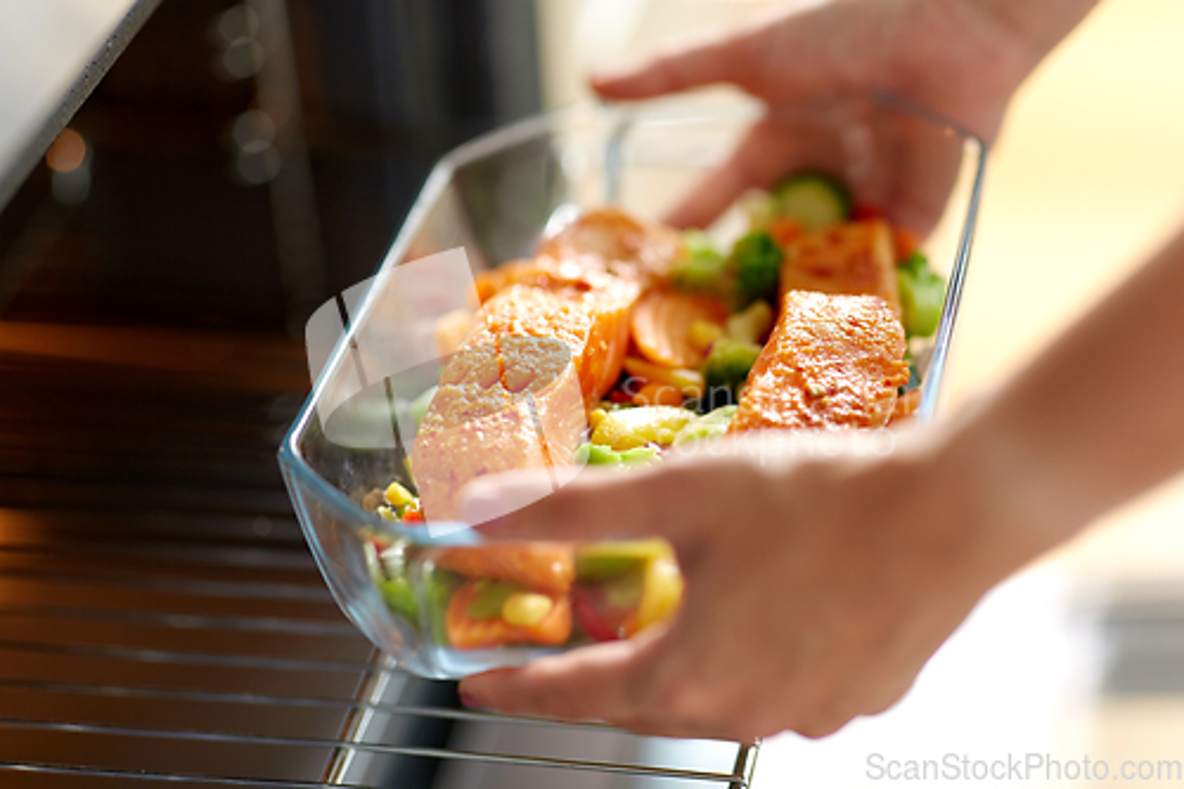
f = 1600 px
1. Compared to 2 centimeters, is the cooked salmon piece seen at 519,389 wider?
yes
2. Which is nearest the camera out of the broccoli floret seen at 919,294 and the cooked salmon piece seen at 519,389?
the cooked salmon piece
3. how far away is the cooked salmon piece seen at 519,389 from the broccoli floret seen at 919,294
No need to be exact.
about 16 centimeters
